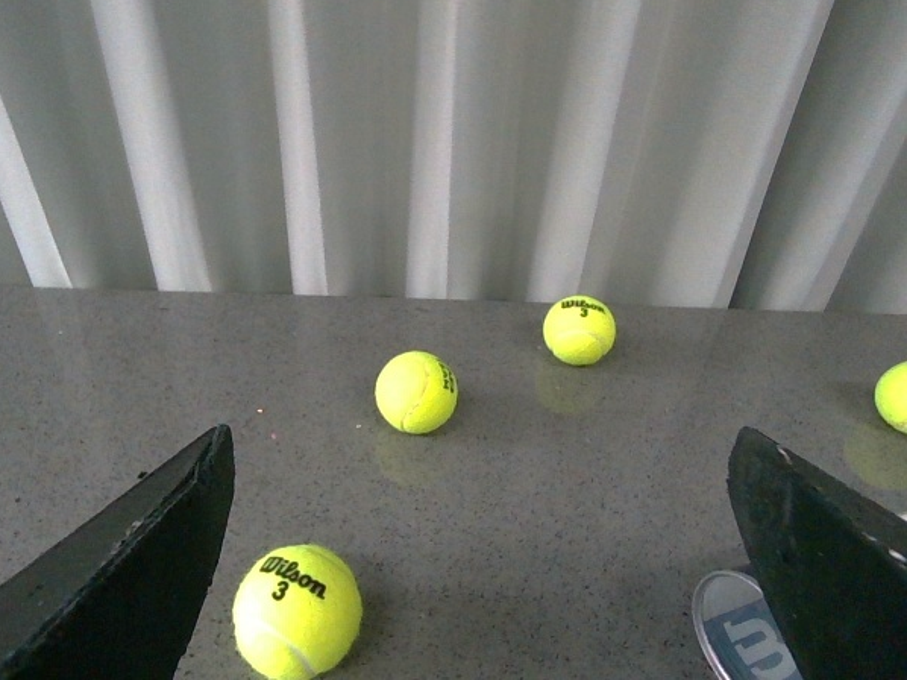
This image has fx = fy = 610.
> how far in front of the tool tip is the ball located at 298,597, along the approach
Report lengths in centimetres.
12.2 cm
> Move the end effector until it points at the ball located at 298,597 — how far in each direction, sideways and vertical, in centimetres?
7.2 cm to the left, then 20.8 cm down
